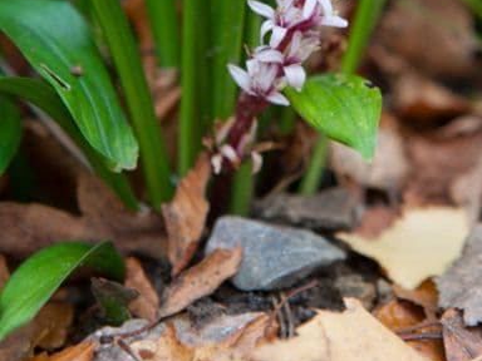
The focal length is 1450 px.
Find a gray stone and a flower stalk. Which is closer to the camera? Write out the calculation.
Gray stone: pixel (271, 252), depth: about 43.9 cm
Flower stalk: pixel (288, 30), depth: about 39.7 cm
Comparison: 39.7 < 43.9
Answer: flower stalk
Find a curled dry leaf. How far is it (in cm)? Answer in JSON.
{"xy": [416, 243], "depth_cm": 47.3}
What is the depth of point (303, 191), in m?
0.489
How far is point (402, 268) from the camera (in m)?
0.454
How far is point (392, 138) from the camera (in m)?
0.563
